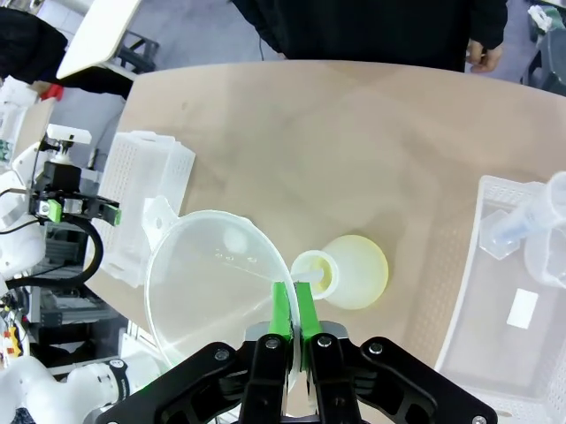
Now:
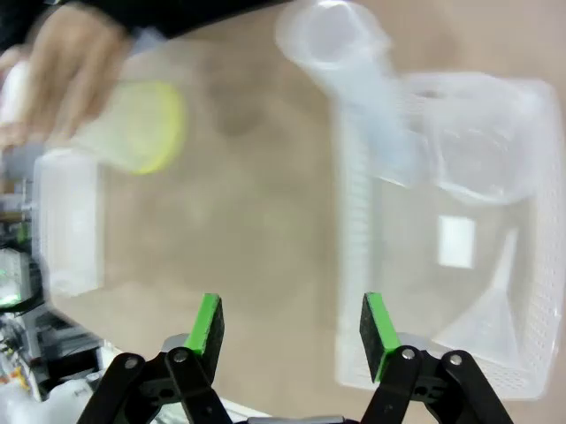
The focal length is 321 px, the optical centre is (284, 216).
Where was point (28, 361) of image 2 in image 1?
[24, 324]
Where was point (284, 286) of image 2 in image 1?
[377, 321]
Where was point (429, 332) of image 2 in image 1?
[486, 376]
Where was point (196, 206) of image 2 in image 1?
[304, 232]
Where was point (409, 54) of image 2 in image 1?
[520, 151]
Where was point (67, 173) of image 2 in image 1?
[142, 157]
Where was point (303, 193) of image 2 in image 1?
[414, 246]
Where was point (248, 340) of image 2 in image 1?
hidden
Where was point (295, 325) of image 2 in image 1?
hidden
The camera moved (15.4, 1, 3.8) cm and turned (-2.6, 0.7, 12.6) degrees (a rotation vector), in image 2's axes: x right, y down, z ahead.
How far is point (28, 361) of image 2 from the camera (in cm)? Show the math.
Match in image 1: (24, 324)
Lens distortion: too large to triangulate
Estimated depth ~ 123.6 cm
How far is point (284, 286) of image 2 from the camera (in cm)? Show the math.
Match in image 1: (377, 321)
Lens distortion: too large to triangulate
Estimated depth ~ 39.5 cm
